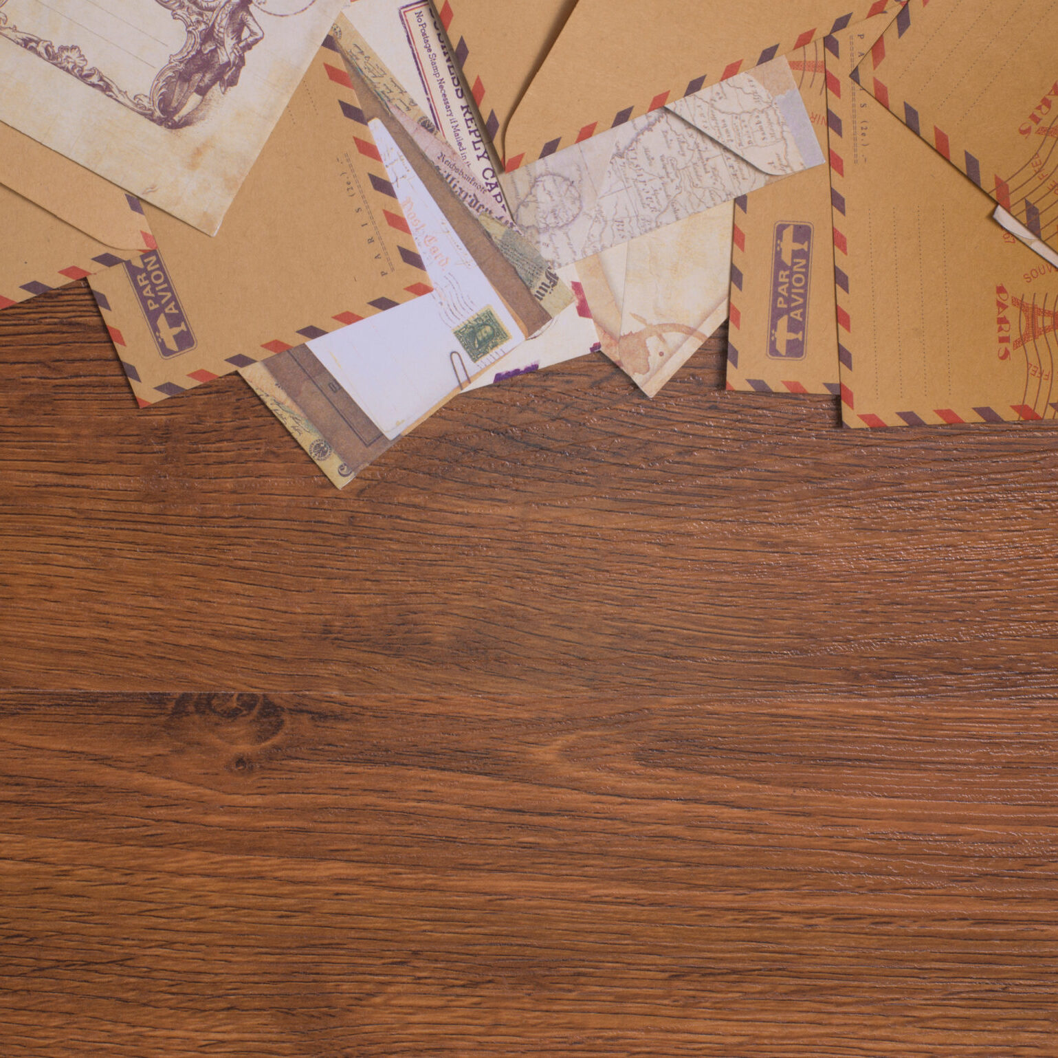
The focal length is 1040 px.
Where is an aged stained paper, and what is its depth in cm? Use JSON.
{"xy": [663, 166], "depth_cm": 36.4}
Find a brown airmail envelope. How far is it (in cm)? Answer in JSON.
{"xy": [268, 254], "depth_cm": 36.0}
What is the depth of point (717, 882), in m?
0.391
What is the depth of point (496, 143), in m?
0.357
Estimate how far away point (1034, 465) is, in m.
0.380
